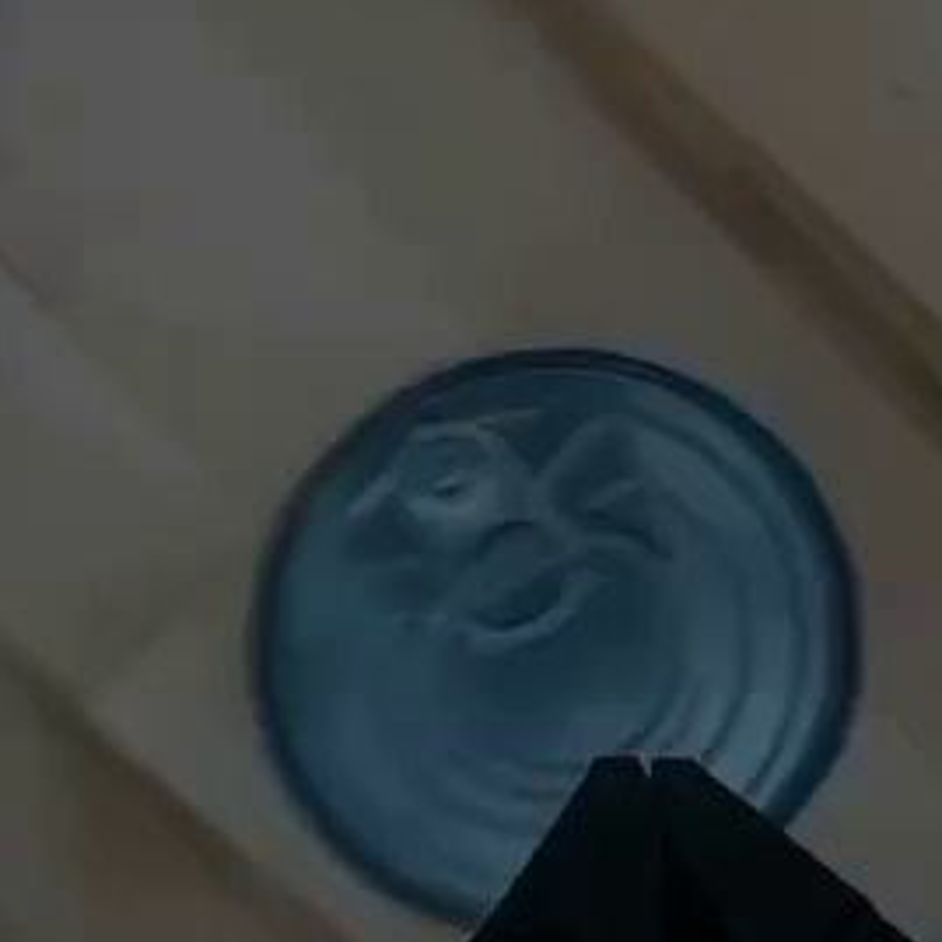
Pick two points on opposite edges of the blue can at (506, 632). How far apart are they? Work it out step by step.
Physical size ≈ 10.4 cm
Edge pixels: (257, 714), (835, 524)
Size in pixels = √((835 − 257)² + (714 − 524)²) = 608 px
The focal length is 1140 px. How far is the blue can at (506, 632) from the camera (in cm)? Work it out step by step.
Depth = focal length × physical size ÷ size in pixels = 1140 × 10.4 ÷ 608 = 19.5 cm
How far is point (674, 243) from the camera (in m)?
0.18
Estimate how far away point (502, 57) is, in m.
0.18
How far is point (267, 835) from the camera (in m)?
0.20
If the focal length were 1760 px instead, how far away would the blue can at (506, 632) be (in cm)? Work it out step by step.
Depth = focal length × physical size ÷ size in pixels = 1760 × 10.4 ÷ 608 = 30.1 cm
